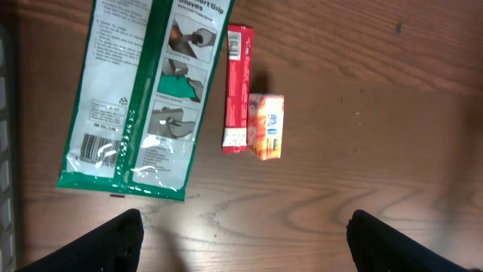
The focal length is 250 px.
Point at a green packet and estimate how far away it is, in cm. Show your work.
Position in the image: (143, 82)
Opposite edges: (80, 80), (205, 105)
Size in the image = √((205 - 80)² + (105 - 80)²) = 127 px
True size ≈ 13.2 cm
Depth = focal length × true size / size in the image = 250 × 13.2 / 127 = 26.0 cm
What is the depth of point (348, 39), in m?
0.345
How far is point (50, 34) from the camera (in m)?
0.244
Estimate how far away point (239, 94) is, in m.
0.305
